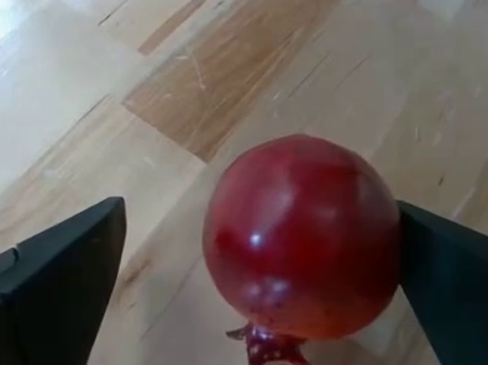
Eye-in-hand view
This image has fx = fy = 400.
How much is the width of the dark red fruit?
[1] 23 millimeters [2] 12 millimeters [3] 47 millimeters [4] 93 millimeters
[3]
